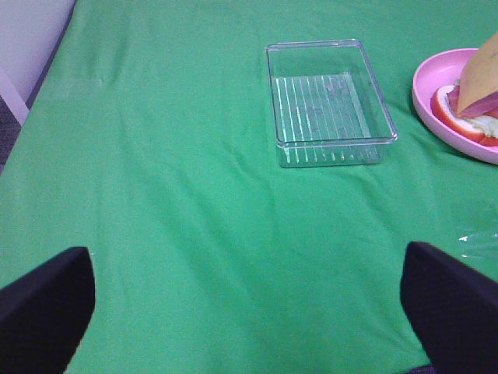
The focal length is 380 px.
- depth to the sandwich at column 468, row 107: 18.3 inches
